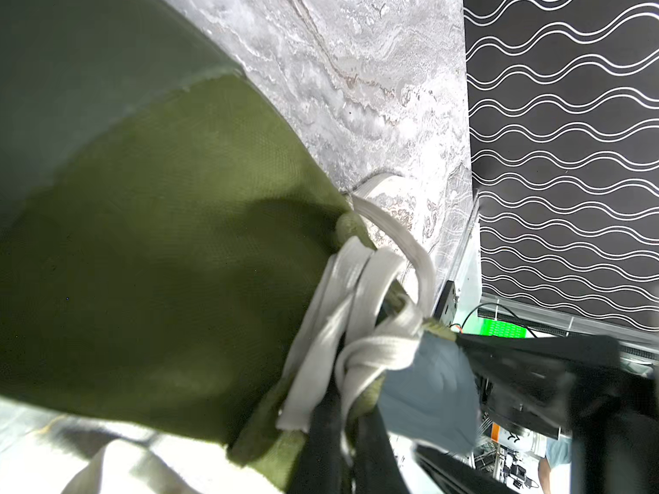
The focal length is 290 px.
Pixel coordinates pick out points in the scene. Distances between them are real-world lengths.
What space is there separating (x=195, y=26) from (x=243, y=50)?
2.3 cm

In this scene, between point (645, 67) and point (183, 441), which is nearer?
point (183, 441)

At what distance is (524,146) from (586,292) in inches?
12.53

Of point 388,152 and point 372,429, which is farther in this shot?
point 388,152

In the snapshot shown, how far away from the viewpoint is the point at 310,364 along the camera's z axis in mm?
90

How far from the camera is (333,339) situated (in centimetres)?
9.2

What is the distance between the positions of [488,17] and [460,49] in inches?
3.21

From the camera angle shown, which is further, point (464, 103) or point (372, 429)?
point (464, 103)

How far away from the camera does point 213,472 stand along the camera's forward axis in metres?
0.15

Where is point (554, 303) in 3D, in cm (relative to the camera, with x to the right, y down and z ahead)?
(48.7, 11.4, 59.4)

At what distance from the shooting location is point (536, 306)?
626 millimetres

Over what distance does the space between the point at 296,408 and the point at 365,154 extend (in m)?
0.17

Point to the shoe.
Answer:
(145,262)

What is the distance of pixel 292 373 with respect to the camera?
97 mm

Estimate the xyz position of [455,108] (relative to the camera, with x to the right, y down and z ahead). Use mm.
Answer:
(163, -166, 356)

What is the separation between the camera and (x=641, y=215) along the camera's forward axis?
401 millimetres

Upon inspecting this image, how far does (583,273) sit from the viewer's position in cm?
51.2

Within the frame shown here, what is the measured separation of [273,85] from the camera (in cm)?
14.0
